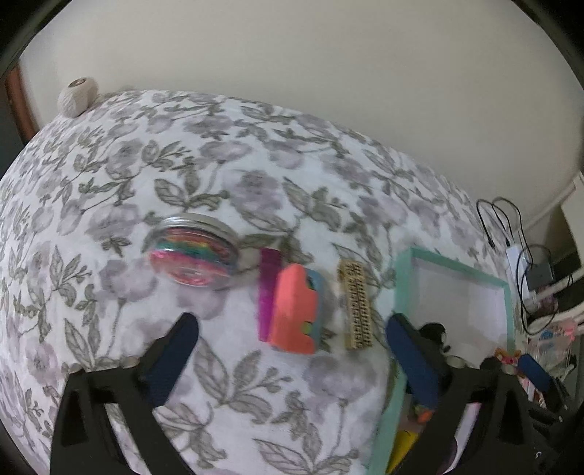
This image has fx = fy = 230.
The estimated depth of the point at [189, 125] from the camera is 27.8 cm.
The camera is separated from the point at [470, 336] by 20.6 cm.
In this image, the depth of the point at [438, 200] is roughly 30.5 cm.
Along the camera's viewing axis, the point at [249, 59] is 28.7 cm out.
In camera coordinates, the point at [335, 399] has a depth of 16.1 cm.
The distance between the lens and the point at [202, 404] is 14.0 cm.
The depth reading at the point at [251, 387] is 15.6 cm.
